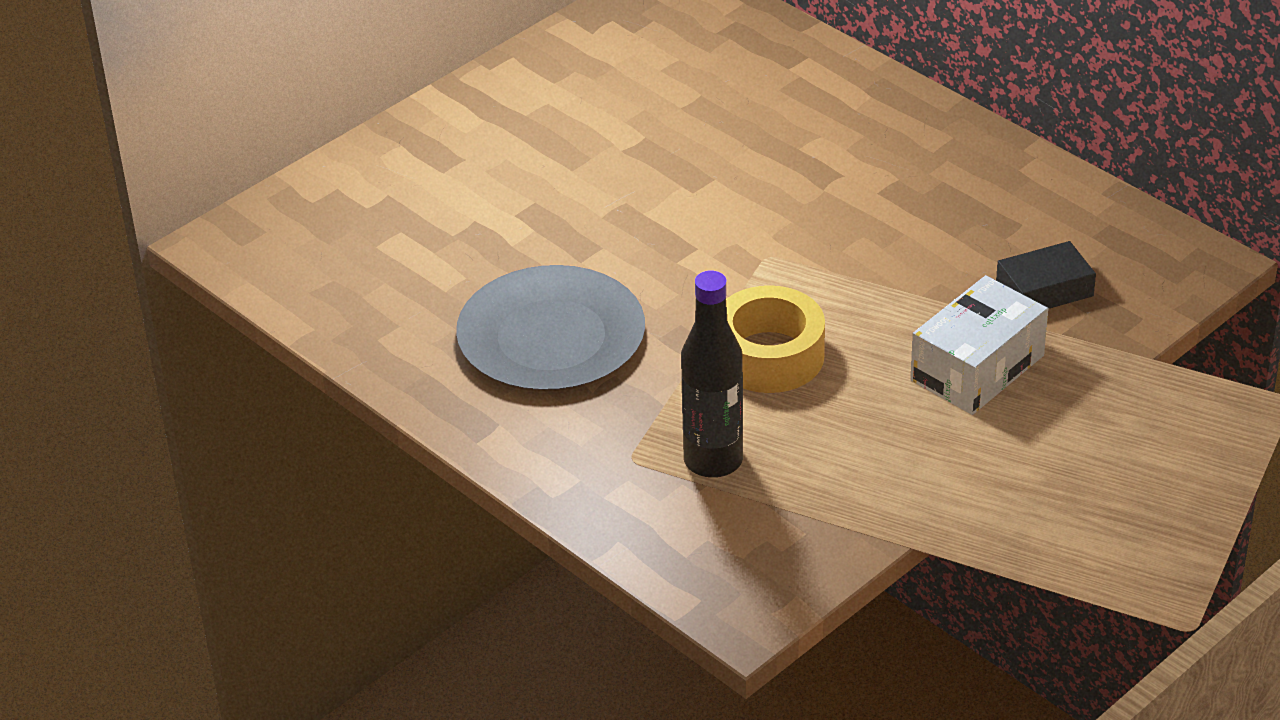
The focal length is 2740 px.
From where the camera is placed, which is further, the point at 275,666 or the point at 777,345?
the point at 275,666

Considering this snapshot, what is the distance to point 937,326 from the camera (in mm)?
2795

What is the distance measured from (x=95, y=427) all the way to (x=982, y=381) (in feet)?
5.907

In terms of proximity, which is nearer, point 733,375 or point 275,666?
point 733,375

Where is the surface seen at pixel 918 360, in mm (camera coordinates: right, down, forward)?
(285, 1, 2806)

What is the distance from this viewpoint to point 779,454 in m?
2.757

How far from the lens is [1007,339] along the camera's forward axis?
277.7 centimetres

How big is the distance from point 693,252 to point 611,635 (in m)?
0.943

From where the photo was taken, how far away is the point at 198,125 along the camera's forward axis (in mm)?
3004

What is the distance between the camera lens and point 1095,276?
2906 millimetres

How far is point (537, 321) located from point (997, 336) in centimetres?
49.0

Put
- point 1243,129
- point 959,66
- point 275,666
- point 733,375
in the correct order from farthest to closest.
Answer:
point 275,666
point 959,66
point 1243,129
point 733,375

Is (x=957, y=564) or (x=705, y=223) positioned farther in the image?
(x=957, y=564)

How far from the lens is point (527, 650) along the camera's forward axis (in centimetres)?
377.8

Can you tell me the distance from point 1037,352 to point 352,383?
0.711 meters

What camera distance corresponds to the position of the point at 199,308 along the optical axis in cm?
314.3

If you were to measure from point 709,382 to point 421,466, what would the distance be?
3.319 feet

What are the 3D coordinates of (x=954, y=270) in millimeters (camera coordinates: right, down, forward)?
(340, -97, 2965)

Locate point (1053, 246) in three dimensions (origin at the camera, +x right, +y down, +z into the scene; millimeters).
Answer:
(443, -121, 2938)

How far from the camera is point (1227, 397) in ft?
9.190

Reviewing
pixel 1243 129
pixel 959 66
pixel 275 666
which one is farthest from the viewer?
pixel 275 666

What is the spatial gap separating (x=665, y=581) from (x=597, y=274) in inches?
17.61

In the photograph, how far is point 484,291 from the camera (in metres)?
2.936
